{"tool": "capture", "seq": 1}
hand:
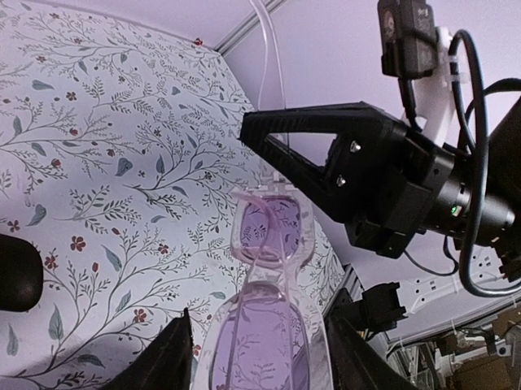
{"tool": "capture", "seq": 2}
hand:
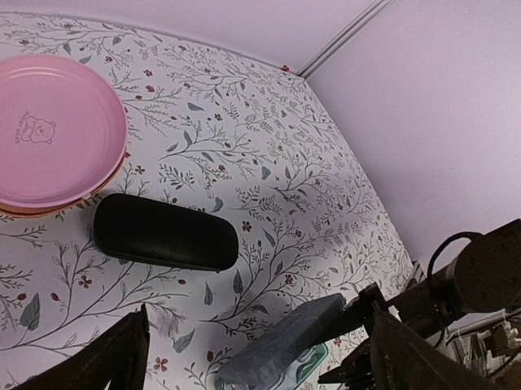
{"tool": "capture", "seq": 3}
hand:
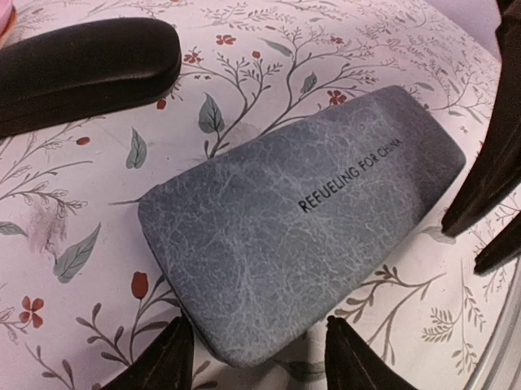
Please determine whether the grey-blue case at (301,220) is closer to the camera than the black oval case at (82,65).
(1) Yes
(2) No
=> (1)
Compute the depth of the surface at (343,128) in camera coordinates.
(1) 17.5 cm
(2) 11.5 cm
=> (2)
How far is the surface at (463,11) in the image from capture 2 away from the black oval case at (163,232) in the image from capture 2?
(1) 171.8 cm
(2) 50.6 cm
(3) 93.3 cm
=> (3)
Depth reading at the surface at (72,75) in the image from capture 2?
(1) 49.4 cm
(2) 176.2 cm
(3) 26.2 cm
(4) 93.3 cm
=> (3)
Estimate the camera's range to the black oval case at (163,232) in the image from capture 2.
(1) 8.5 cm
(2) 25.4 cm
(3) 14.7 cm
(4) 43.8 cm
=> (2)
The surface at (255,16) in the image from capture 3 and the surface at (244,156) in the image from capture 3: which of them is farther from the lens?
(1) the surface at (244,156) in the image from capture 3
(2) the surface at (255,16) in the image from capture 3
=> (2)
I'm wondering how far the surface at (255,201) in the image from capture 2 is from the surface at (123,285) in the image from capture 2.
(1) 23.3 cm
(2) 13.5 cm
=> (1)
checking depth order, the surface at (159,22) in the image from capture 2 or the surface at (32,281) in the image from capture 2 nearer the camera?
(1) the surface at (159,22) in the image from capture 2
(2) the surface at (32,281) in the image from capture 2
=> (2)
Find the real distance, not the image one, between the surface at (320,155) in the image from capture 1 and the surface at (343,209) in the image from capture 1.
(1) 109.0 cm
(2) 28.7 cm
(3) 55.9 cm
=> (3)
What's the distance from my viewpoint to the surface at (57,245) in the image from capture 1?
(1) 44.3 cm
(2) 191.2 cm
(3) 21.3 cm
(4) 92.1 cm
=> (3)
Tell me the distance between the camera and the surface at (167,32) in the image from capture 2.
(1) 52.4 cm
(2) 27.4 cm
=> (1)
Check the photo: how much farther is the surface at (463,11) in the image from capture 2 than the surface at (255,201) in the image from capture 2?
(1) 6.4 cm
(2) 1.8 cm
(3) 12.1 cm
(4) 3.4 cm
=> (3)
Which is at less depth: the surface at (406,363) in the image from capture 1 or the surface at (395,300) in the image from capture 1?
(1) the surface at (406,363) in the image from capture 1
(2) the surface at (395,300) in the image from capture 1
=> (2)
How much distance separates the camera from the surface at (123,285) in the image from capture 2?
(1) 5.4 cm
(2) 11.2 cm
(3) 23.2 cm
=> (3)
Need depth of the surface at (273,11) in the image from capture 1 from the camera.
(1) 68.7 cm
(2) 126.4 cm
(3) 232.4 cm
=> (1)
